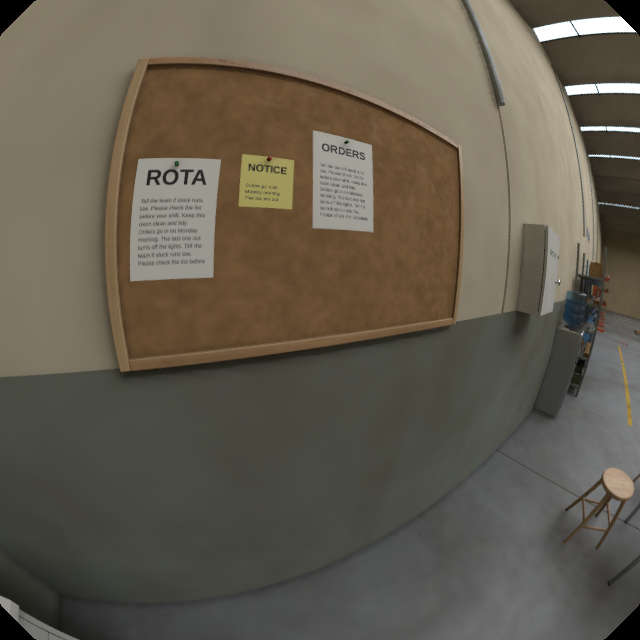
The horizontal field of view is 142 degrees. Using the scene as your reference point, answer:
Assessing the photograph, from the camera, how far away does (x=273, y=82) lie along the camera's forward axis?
1.158 feet

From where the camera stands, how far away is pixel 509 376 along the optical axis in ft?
4.152

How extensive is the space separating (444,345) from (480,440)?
41.40 inches

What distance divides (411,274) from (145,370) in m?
0.637

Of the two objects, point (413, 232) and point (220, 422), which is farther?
point (413, 232)

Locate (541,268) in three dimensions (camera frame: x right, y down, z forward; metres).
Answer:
(1.091, -0.254, 0.923)

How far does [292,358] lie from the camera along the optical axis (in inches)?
21.02

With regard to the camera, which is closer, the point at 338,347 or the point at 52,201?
the point at 52,201

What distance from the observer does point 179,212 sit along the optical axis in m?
0.356

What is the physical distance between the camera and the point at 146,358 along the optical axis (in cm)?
37.7

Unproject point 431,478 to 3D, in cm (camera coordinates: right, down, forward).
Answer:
(57.7, 82.0, 107.4)

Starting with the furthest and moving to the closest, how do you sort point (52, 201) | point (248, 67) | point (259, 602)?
point (259, 602) → point (248, 67) → point (52, 201)

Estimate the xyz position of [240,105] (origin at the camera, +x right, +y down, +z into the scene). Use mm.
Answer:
(-147, -396, 344)

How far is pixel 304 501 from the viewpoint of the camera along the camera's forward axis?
2.198 feet

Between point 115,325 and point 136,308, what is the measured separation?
0.049m

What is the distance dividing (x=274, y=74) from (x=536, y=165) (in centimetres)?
172.2

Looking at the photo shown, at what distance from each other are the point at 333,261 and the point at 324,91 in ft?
1.281

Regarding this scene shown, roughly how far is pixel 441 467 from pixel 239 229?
138.5cm

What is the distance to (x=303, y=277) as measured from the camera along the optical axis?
49.0cm

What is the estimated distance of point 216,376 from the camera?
1.525ft

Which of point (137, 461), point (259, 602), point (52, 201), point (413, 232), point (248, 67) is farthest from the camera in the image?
point (259, 602)

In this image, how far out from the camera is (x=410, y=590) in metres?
0.698

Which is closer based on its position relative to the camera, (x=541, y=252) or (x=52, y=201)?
(x=52, y=201)
